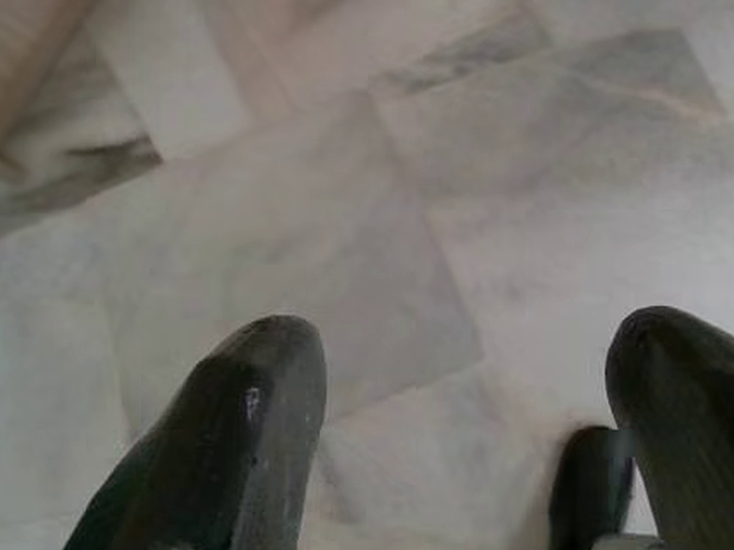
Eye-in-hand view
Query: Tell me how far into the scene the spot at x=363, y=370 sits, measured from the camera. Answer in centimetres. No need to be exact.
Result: ~72 cm
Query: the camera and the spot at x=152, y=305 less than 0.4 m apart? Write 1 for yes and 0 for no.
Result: 0
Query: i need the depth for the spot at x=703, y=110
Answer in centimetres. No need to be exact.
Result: ~71 cm
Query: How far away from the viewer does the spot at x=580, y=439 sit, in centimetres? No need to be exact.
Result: ~66 cm
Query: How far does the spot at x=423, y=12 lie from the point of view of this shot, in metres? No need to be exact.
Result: ~0.78 m
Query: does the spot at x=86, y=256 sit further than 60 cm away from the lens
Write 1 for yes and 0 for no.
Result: 1
